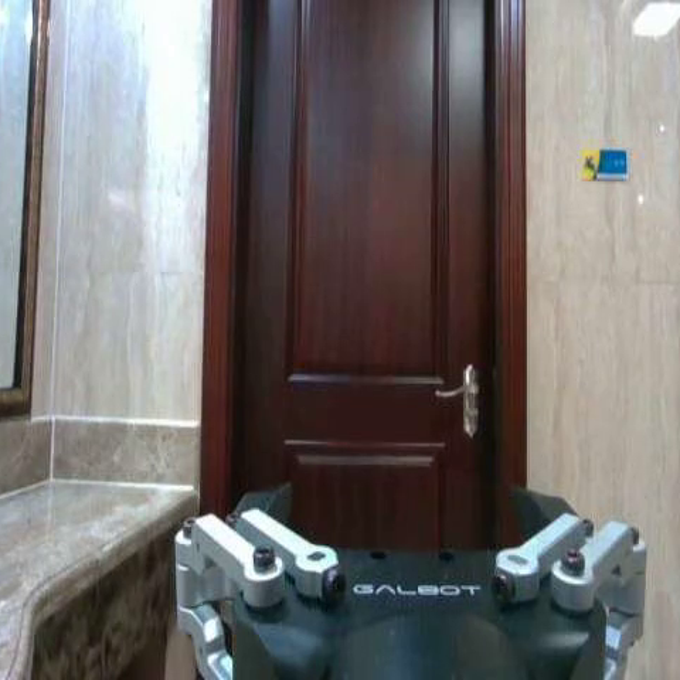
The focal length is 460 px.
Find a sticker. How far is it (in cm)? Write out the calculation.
Location: (604, 163)
Opposite edges: (582, 165), (628, 165)
Size in pixels = 628 - 582 = 46 px
Real size ≈ 12.2 cm
Distance from the camera = focal length * real size / size in pixels = 460 * 12.2 / 46 = 122.0 cm
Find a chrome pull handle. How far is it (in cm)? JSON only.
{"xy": [468, 390], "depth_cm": 124.4}
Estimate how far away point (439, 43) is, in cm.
131.1
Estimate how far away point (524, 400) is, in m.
1.15
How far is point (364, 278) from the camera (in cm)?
126.9
